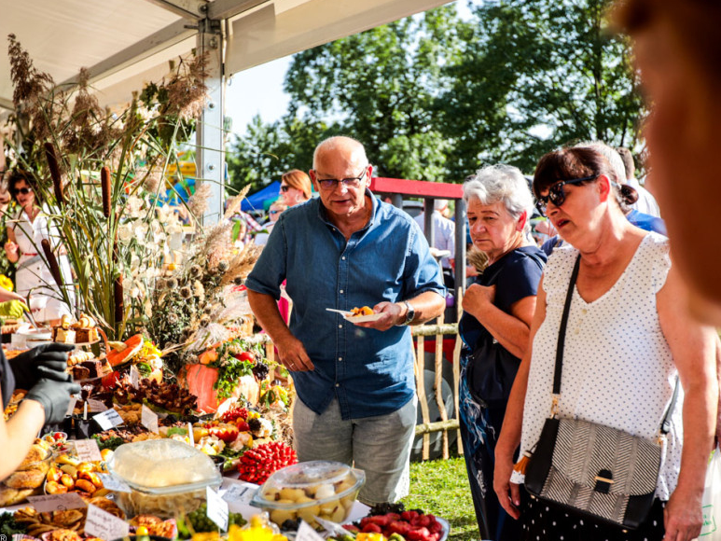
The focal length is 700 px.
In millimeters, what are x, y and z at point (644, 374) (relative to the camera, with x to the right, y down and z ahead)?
(796, 291, 1912)

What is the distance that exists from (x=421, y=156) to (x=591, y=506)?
1981 centimetres

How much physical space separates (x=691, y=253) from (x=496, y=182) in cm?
255

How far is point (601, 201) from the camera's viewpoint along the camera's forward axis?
2045mm

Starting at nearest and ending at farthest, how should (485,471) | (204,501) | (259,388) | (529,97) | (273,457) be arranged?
1. (204,501)
2. (273,457)
3. (485,471)
4. (259,388)
5. (529,97)

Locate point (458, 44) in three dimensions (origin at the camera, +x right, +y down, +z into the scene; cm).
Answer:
(340, -782, 2415)

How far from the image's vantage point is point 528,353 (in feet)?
7.43

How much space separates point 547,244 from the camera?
3.95m

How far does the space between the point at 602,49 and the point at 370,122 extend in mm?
7844

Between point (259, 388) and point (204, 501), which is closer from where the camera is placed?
point (204, 501)

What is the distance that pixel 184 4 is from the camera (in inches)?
182

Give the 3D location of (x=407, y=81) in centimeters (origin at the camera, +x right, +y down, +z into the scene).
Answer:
(156, -628, 2327)

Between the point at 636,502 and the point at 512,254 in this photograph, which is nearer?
the point at 636,502

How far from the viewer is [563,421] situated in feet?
6.58

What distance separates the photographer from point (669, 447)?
6.31ft

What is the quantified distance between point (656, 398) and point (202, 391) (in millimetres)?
2183

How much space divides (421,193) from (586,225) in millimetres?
3289

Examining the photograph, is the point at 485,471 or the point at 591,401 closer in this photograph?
the point at 591,401

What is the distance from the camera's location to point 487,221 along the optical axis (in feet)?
9.32

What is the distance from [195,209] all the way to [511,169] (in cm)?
171

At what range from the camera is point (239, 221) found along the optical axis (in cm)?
438

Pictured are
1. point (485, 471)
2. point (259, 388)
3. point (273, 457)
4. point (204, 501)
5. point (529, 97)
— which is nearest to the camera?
point (204, 501)

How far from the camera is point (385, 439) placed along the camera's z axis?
2.93 m
